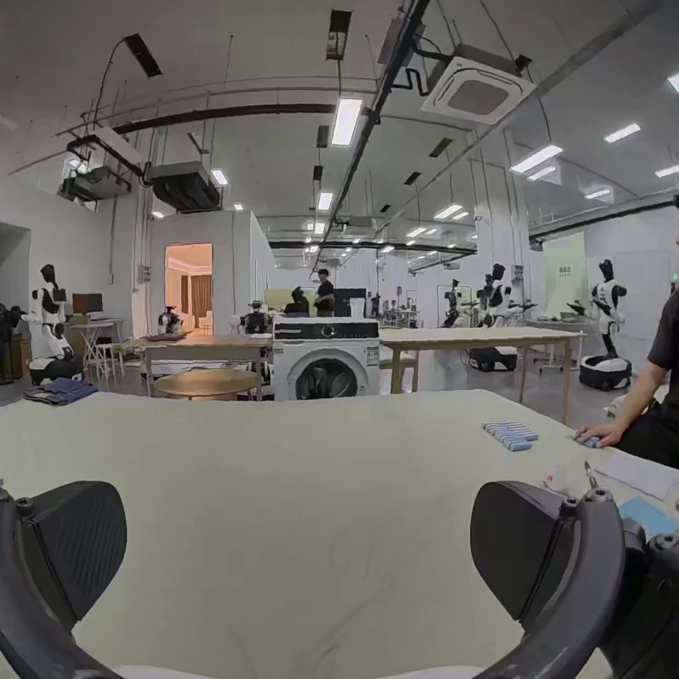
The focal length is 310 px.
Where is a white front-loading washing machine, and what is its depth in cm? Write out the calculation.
Location: (324, 357)
Edges: (272, 358), (379, 358)
Apparent size = 379 - 272 = 107 px
Physical size ≈ 58.4 cm
Depth = focal length × physical size / apparent size = 310 × 58.4 / 107 = 169.2 cm
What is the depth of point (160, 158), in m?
5.69
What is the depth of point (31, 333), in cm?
367.0
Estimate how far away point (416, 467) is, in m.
0.62
